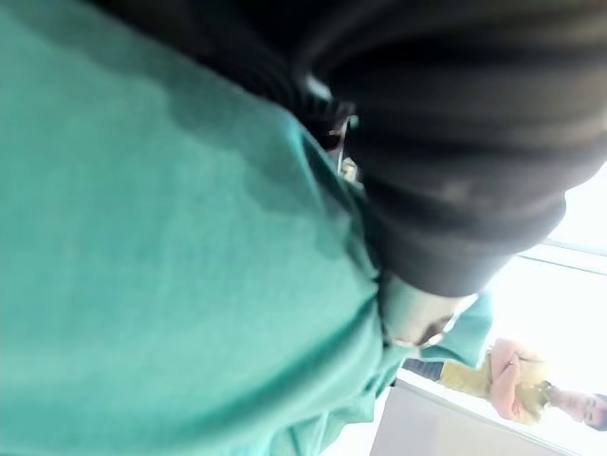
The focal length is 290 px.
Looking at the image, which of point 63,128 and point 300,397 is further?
point 300,397

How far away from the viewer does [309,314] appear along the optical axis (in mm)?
76

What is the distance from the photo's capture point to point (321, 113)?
8.2 centimetres

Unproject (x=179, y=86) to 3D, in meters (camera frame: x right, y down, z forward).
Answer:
(-0.025, -0.029, 0.055)

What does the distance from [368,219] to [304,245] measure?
2.1 cm

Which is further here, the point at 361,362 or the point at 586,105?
the point at 361,362

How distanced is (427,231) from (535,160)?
2.4 centimetres

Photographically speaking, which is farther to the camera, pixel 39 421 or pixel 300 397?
pixel 300 397

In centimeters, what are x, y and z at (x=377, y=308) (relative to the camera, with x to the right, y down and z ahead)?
(2.1, 2.2, 8.8)

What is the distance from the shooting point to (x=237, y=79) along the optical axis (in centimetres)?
6.3

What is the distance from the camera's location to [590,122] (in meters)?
0.05

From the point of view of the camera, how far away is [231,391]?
0.07 metres

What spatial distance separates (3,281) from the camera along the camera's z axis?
0.143 feet

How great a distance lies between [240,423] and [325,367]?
0.084 feet

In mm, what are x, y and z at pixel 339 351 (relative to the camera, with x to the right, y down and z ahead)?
(8, 32, 81)

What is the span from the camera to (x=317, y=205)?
0.226ft

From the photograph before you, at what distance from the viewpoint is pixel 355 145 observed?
7.1 cm

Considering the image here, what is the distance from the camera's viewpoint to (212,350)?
2.53 inches

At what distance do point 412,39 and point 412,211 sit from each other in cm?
3.3
